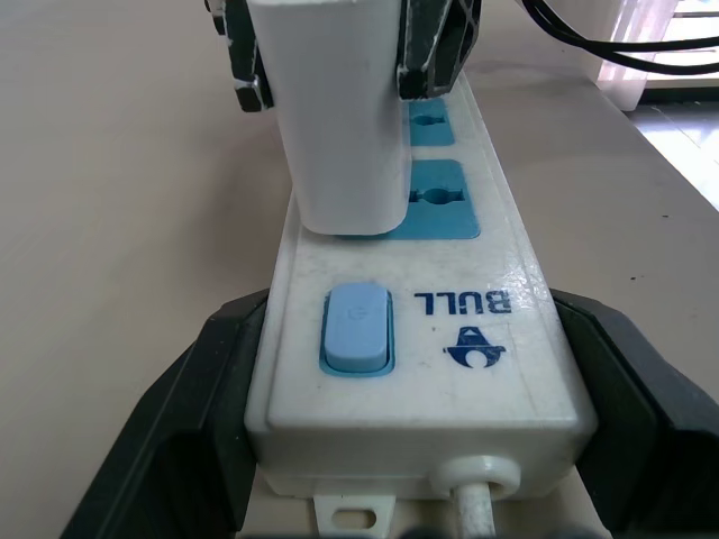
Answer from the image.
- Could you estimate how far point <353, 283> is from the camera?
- 8.5 centimetres
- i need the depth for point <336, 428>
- 6.9 centimetres
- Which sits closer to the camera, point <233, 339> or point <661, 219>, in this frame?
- point <233, 339>
